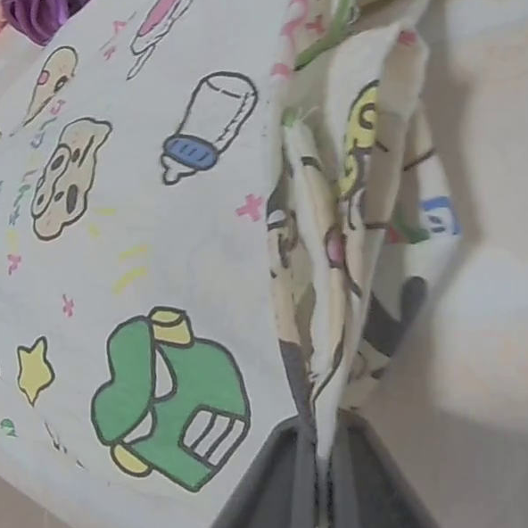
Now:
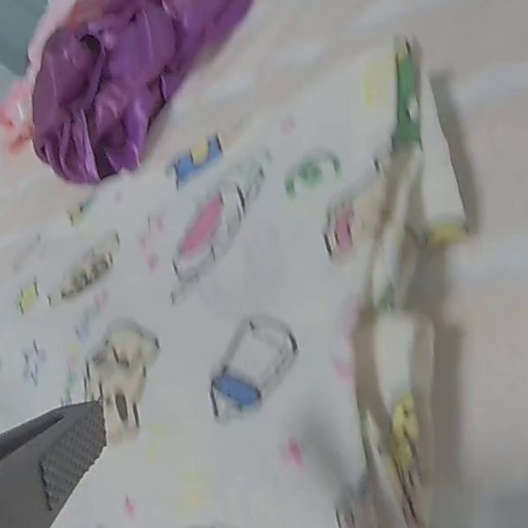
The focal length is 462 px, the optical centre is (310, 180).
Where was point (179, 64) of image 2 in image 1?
out of view
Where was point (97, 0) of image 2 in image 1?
out of view
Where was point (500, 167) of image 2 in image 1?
out of view
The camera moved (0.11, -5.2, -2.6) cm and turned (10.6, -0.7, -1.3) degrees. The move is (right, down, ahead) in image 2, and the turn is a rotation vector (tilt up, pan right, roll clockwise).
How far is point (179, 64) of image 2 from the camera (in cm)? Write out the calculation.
Same point in image 1: out of view, so can't triangulate
Estimated depth ≈ 34.2 cm
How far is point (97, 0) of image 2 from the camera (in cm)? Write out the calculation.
Same point in image 1: out of view, so can't triangulate
Estimated depth ≈ 45.2 cm
